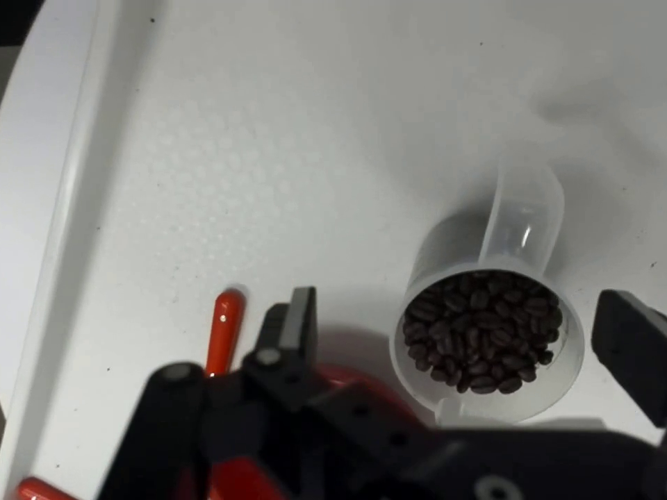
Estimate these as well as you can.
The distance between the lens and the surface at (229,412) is 4 in.
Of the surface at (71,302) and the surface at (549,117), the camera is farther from the surface at (71,302).
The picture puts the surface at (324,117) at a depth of 11 in.
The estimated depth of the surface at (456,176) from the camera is 11 in.
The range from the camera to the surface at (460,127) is 11 in.
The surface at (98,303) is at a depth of 14 in.
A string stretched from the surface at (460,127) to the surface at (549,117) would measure 2 in.
